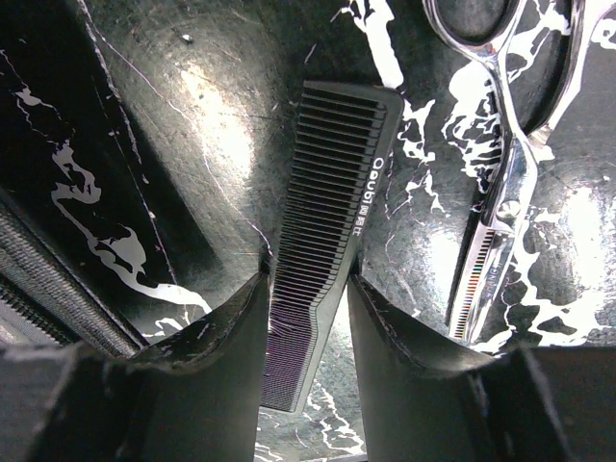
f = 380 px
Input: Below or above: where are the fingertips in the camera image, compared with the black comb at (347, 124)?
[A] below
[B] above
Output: A
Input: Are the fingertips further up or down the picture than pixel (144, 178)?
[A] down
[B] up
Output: A
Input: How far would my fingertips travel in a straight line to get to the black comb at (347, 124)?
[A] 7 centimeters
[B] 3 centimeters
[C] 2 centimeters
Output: A
